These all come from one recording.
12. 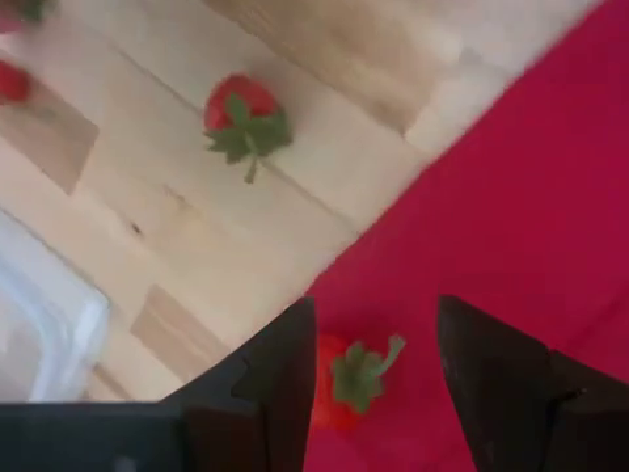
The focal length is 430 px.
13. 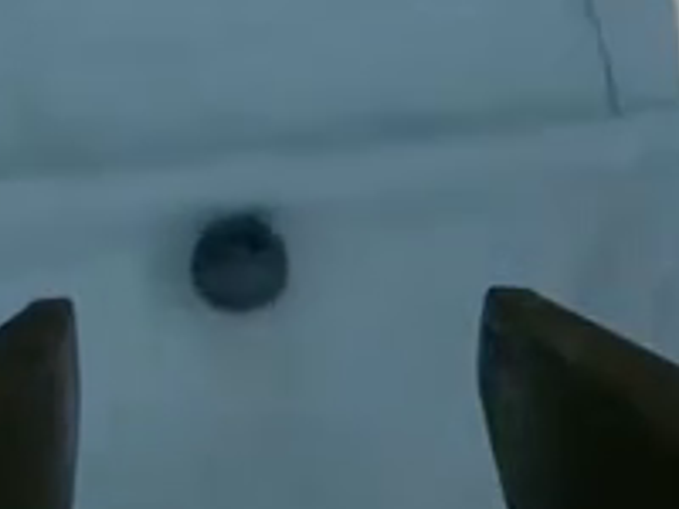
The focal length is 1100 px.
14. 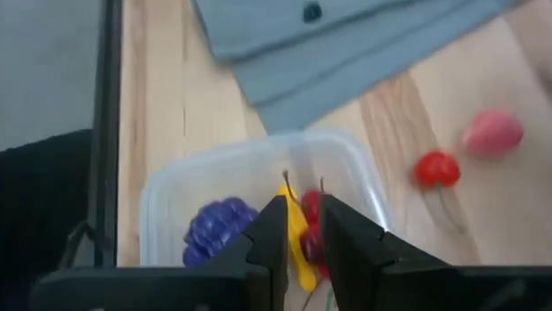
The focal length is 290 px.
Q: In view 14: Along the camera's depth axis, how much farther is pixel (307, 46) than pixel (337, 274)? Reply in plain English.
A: Along the depth axis, pixel (307, 46) lies beyond pixel (337, 274) by 14.9 centimetres.
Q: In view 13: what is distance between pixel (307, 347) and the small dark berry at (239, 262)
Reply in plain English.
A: The actual distance between pixel (307, 347) and the small dark berry at (239, 262) is close to 1.7 centimetres.
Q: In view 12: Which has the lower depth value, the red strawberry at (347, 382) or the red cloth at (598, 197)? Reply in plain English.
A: Looking at the red strawberry at (347, 382) and the red cloth at (598, 197), what sits nearer the lens is the red cloth.
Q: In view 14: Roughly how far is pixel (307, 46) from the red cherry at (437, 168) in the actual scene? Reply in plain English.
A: The vector from pixel (307, 46) to the red cherry at (437, 168) has a length of 13.2 centimetres.
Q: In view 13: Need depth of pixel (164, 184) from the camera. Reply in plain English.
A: Seen from the camera, pixel (164, 184) lies at a depth of 17.5 centimetres.
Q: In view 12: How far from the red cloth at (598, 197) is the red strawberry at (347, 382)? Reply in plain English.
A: Going straight from the red strawberry at (347, 382) to the red cloth at (598, 197) covers 12.0 centimetres.
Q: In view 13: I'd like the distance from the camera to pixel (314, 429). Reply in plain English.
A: Pixel (314, 429) sits 17.7 centimetres from the camera.
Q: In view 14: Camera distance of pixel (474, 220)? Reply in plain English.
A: The camera is separated from pixel (474, 220) by 18.3 centimetres.
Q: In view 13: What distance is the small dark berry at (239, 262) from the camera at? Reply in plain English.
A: The distance from the camera to the small dark berry at (239, 262) is 17.3 centimetres.
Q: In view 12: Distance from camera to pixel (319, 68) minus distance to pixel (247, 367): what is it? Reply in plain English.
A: Pixel (319, 68) is farther from the camera than pixel (247, 367) by 12.1 centimetres.
